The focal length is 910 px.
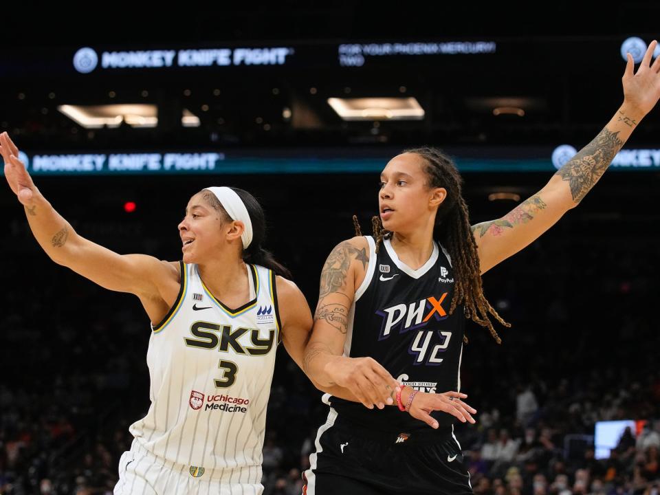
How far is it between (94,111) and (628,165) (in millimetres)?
15590

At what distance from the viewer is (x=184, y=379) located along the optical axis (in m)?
3.92

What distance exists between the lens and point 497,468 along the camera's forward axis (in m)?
13.8

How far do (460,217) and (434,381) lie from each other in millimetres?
832

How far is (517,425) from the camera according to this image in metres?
15.3

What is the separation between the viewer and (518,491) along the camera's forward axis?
12.2m

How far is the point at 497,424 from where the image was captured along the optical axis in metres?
15.8

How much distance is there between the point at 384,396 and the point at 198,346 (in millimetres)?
977

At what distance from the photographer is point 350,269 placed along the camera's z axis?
4004 millimetres

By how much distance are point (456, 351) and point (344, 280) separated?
59cm

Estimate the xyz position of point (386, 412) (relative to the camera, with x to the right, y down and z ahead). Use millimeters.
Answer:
(241, 699, 3883)

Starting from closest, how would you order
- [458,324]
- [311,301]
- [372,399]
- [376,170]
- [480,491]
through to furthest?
[372,399] < [458,324] < [480,491] < [376,170] < [311,301]

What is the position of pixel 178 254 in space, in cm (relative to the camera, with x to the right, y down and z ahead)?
(-406, 19, 2452)

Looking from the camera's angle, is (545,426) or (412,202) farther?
(545,426)

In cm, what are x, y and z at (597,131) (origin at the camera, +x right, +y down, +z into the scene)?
(536, -232, 1834)

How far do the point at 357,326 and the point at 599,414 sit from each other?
12.3 metres

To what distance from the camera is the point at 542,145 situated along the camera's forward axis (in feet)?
59.1

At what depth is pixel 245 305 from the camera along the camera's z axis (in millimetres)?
4074

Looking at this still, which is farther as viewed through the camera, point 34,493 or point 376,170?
point 376,170

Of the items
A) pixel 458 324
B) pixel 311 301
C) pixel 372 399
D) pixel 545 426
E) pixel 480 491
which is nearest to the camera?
pixel 372 399

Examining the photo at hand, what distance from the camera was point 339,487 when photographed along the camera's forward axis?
3807 mm

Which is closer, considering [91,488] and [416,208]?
[416,208]

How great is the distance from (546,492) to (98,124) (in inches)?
732
